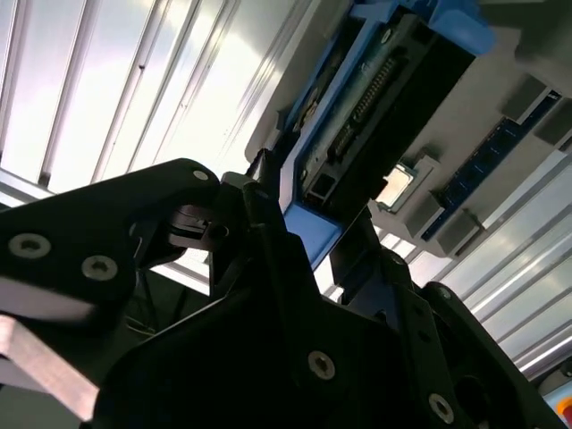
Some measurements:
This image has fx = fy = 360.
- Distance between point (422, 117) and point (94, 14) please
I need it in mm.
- 239 millimetres
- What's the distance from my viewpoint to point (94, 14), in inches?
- 9.4 inches
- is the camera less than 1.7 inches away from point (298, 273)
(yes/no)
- No
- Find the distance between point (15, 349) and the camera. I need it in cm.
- 6.3 centimetres
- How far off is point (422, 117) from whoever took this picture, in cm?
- 11.2 centimetres
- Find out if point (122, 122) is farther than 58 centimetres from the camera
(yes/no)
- No
